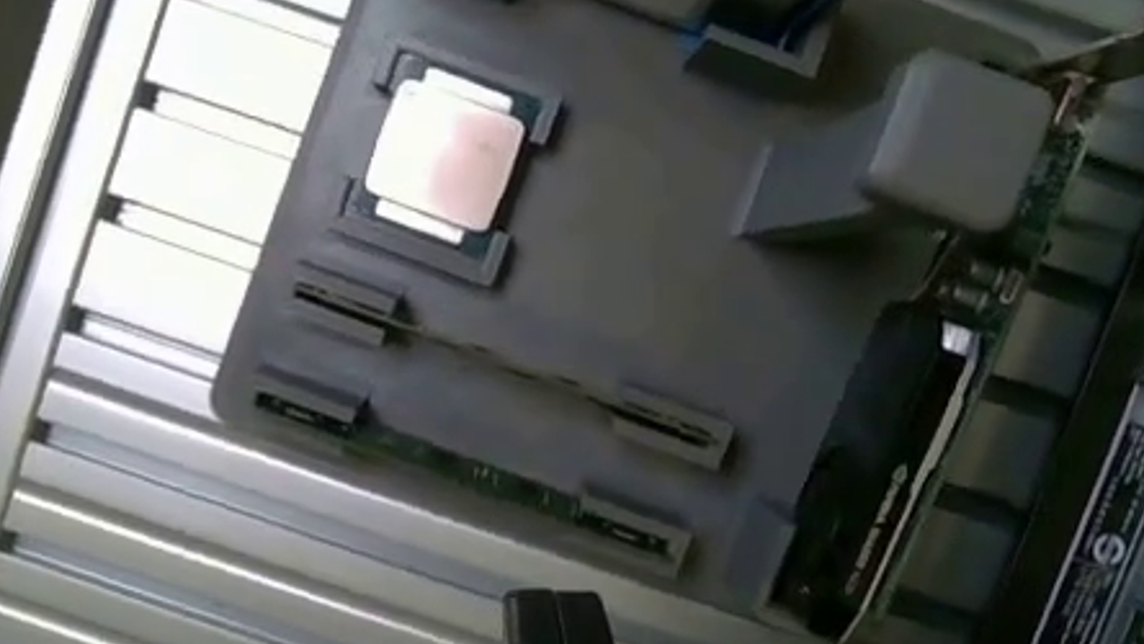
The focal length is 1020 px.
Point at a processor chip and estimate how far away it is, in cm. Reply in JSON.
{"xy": [449, 153], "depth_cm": 31.5}
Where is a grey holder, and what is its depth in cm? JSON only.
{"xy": [941, 153], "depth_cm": 19.0}
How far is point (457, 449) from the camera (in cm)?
33.4
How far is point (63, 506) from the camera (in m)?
0.350
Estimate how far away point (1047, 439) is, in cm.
33.6
